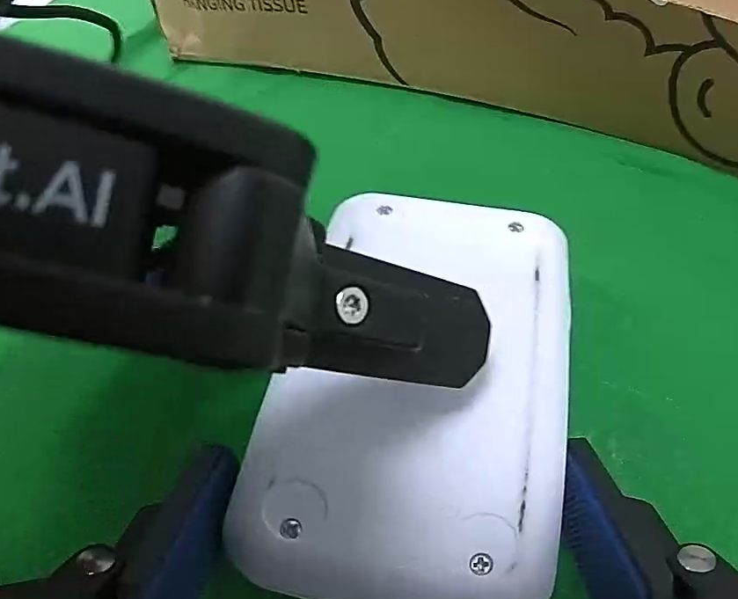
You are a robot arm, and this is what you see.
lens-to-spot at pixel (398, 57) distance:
0.22 metres.
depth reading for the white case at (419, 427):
0.11 metres.
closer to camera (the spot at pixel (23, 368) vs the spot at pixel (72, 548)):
The spot at pixel (72, 548).
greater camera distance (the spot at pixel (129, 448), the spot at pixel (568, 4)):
The spot at pixel (568, 4).
